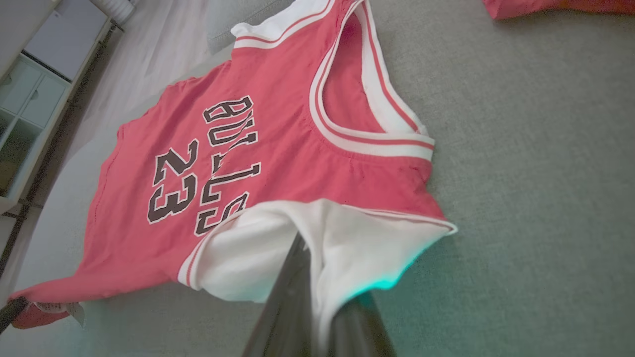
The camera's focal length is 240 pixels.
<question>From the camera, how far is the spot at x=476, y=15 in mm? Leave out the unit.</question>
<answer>191</answer>
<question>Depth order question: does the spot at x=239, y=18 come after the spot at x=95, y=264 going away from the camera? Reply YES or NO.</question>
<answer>YES</answer>
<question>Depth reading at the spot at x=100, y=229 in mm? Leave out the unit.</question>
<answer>299</answer>
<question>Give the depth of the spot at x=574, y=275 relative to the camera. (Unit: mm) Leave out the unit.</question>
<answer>123</answer>
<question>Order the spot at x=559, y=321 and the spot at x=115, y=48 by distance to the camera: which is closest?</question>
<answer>spot at x=559, y=321</answer>
